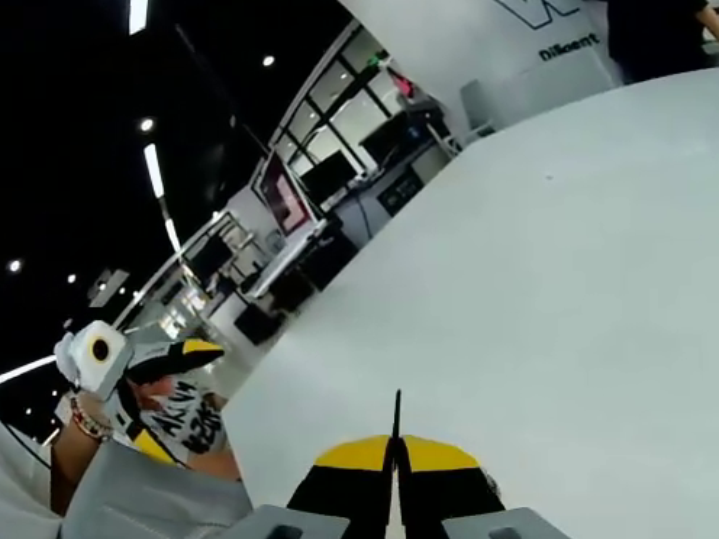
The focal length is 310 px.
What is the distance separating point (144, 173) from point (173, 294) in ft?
8.900

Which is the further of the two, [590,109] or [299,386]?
[590,109]

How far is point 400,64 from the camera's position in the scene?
210.5 cm

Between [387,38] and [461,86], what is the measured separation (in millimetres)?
746

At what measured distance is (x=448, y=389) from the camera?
0.752 feet

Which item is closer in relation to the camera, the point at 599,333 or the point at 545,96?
the point at 599,333

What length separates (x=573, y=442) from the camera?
121 mm

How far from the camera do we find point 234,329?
11.464ft

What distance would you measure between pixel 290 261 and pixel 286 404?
1.408 feet

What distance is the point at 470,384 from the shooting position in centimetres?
21.7

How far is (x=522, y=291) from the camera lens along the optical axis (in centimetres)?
25.7

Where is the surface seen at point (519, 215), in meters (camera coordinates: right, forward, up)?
(0.218, 0.376, 0.078)

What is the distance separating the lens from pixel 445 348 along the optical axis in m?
0.273

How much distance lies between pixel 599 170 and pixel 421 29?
223.8 centimetres

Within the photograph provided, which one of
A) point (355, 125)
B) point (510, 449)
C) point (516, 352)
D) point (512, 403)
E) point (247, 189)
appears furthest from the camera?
point (247, 189)

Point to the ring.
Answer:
[395, 413]

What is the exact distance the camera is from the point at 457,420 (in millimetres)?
196

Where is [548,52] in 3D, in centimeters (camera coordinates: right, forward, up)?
(121.7, 140.0, 152.6)
